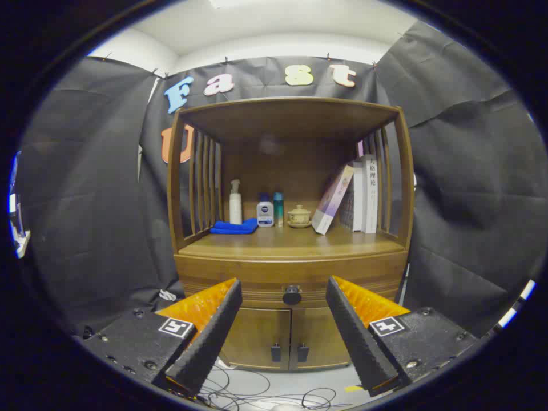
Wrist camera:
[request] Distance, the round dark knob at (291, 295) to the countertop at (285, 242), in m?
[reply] around 0.174 meters
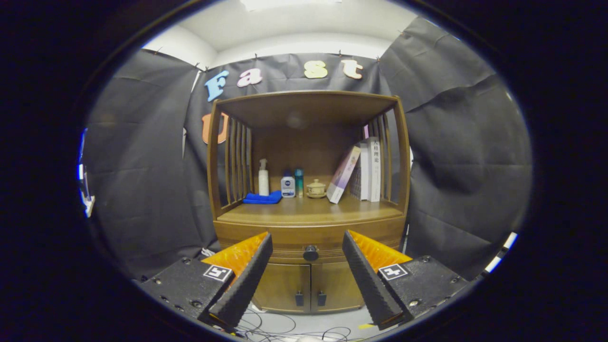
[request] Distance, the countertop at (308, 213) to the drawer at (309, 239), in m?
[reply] around 0.101 meters
